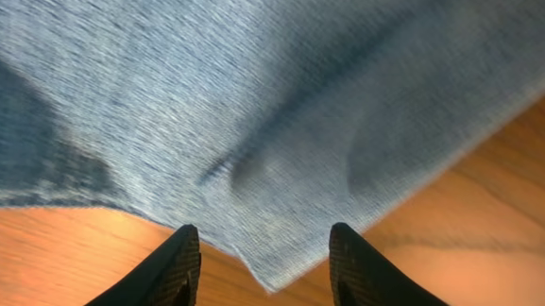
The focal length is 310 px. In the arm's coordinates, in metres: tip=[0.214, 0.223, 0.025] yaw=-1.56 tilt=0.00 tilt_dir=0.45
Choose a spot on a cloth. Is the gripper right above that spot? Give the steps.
Cloth: at (241, 101)
Spot straight below the gripper: (261, 187)
Gap right in the image ≈ -0.007 m
Gap up in the image ≈ 0.035 m
Image right, in the arm's axes = (cos(yaw), sin(yaw)) = (cos(-1.56), sin(-1.56)) = (0.011, -1.000)
Image up, in the arm's axes = (-sin(yaw), cos(yaw)) = (1.000, 0.011)
Move = gap right × image right + gap up × image up = -0.007 × (0.011, -1.000) + 0.035 × (1.000, 0.011) = (0.035, 0.007) m
New position = tip + move = (0.214, 0.223) + (0.035, 0.007) = (0.249, 0.230) m
Distance to move = √(0.035² + 0.007²) = 0.036 m
Lined up (within 0.02 m)? 0.036 ≥ 0.02, so no
